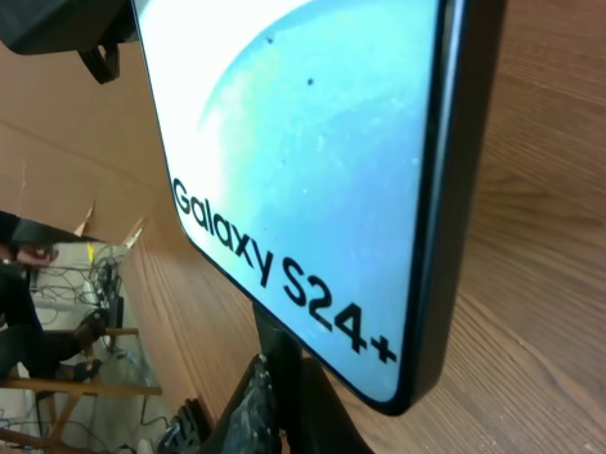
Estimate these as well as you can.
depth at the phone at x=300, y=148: 5.4 centimeters
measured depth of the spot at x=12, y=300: 188.0 centimeters
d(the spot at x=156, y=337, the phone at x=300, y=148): 74.6 centimeters
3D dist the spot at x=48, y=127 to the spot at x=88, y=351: 175.6 centimeters
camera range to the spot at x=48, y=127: 68.7 centimeters
